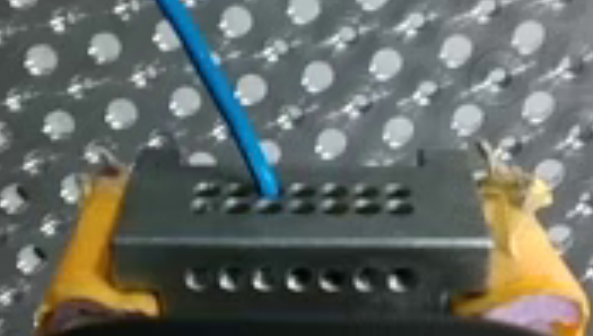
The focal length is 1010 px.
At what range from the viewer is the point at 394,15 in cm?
28.5

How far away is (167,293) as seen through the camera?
0.387ft

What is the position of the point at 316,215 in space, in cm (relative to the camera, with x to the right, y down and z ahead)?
(0.2, 0.6, 11.9)

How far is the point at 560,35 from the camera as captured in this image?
11.05 inches

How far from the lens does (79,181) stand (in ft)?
1.024

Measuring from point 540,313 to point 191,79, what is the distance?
0.638ft

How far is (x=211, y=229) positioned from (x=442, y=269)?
0.088 feet

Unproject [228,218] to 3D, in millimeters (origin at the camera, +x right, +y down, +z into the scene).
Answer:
(-8, 6, 119)

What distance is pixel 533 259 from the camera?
122 millimetres

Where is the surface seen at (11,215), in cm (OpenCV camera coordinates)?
(-8.9, 1.5, 31.7)

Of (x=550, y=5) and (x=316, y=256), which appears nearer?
(x=316, y=256)

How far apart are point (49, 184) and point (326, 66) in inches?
3.71

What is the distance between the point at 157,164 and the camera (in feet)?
0.426

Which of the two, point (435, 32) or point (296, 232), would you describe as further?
point (435, 32)

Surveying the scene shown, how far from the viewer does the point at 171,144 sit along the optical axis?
0.304 metres

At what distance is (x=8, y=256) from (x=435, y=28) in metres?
0.151

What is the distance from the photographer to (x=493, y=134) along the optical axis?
29.2 cm

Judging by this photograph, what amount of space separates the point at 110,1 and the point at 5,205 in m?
0.074

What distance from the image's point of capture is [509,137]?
0.291 meters

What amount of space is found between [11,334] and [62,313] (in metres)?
0.228

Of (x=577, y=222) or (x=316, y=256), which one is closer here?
(x=316, y=256)
